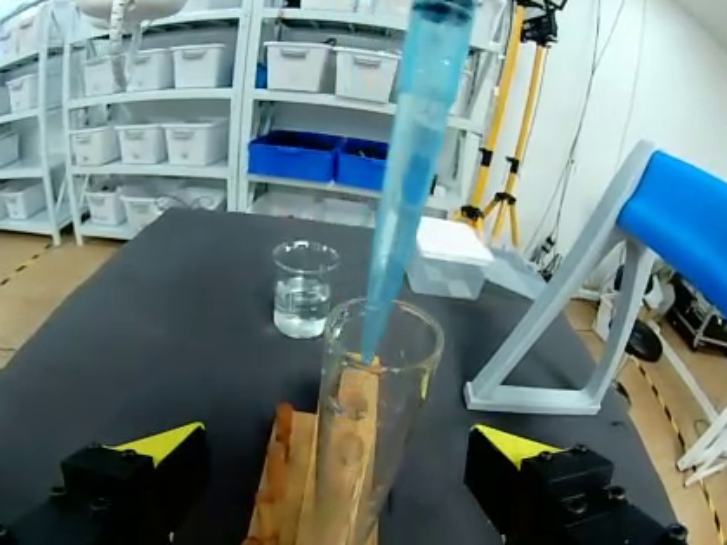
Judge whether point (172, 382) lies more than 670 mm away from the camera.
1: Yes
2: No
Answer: 2
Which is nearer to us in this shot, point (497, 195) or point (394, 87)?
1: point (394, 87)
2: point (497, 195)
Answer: 1
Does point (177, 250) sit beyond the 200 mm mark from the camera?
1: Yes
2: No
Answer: 1
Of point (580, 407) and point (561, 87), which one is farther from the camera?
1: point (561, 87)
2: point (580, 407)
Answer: 1
